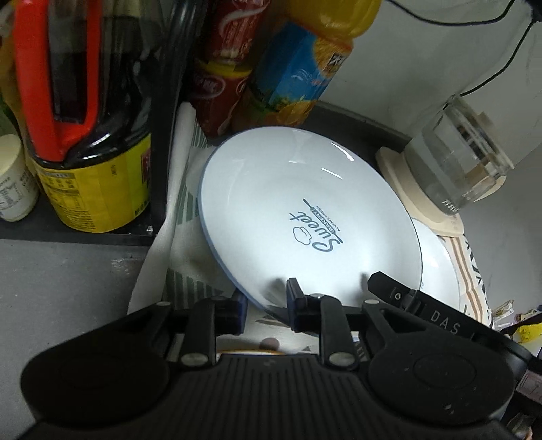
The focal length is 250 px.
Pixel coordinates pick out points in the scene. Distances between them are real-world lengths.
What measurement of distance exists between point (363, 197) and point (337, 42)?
0.152 m

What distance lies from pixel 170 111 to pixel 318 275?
0.149 metres

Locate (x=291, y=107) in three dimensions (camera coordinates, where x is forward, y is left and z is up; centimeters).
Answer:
(24.2, -2.4, 12.5)

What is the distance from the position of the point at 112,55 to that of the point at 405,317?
17.3 centimetres

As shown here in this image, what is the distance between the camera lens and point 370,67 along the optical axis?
0.960 feet

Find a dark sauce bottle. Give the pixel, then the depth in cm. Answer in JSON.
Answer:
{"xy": [90, 139], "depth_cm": 10.4}

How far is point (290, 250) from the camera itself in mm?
186

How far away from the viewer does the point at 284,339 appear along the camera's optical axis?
201 mm

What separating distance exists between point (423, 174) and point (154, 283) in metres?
0.368

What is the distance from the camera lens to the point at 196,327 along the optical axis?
7.6cm

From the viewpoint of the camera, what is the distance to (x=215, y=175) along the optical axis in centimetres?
17.1

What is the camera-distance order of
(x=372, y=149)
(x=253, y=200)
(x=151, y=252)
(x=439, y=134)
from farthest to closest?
1. (x=372, y=149)
2. (x=439, y=134)
3. (x=253, y=200)
4. (x=151, y=252)

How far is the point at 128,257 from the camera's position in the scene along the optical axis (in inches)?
7.39

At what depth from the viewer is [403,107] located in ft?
1.206

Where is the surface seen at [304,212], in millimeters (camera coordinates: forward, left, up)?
(210, -31, 12)

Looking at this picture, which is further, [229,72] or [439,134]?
[439,134]

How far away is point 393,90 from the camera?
333 mm

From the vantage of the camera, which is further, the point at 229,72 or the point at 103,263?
the point at 229,72
